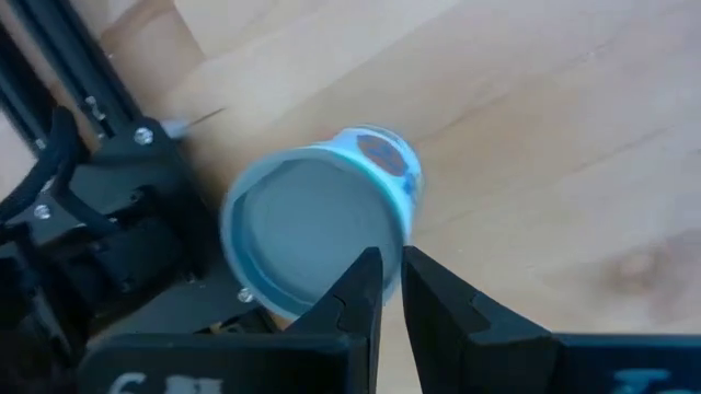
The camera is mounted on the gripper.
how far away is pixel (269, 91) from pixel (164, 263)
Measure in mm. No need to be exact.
110 millimeters
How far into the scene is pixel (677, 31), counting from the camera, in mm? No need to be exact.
143 millimeters
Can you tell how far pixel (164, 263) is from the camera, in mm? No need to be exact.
190 millimeters
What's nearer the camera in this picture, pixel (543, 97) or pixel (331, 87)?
Pixel (543, 97)
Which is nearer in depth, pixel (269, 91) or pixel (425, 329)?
Pixel (425, 329)
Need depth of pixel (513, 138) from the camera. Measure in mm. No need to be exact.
172 millimeters
